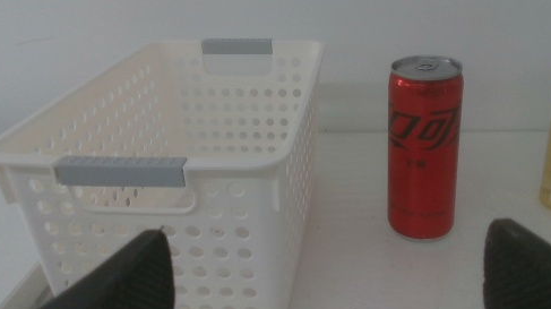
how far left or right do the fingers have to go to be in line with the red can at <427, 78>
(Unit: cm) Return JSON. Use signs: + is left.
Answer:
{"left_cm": -7.7}
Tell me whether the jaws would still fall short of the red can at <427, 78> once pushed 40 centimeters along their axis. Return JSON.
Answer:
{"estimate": false}
